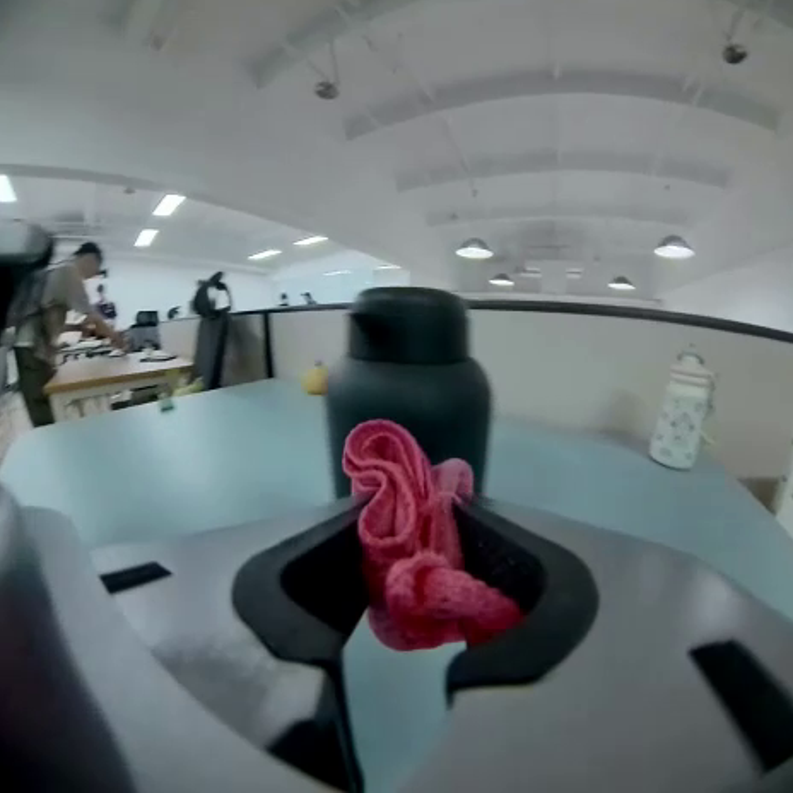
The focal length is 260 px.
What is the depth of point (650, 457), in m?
0.346
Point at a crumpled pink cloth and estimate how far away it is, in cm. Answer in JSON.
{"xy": [416, 549], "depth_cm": 7.6}
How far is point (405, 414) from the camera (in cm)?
14.7
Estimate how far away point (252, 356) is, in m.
0.931
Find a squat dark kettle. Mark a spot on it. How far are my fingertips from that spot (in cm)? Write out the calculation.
Where the fingertips would meet: at (407, 485), depth ≈ 10.7 cm
Squat dark kettle: at (411, 385), depth ≈ 15.3 cm
Ahead = object depth - fingertip depth = 15.3 - 10.7 = 4.6 cm
Right of the fingertips ≈ -0.1 cm
Down from the fingertips ≈ -4.0 cm
Straight-line distance = sqrt(ahead^2 + right^2 + down^2) = sqrt(4.6^2 + (-0.1)^2 + (-4.0)^2) = 6.1 cm
